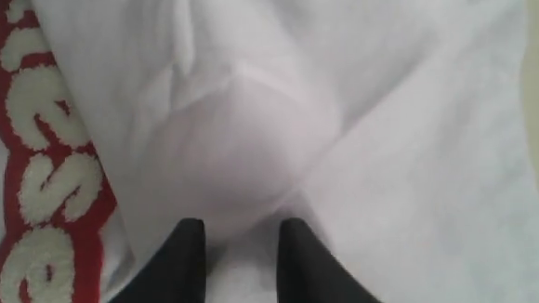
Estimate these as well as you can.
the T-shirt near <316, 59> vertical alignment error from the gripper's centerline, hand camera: 37 millimeters up
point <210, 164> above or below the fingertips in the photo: above
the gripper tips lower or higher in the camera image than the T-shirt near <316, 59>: lower
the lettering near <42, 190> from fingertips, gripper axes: 87 millimeters left, 28 millimeters down, 83 millimeters forward
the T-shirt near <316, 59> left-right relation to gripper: right
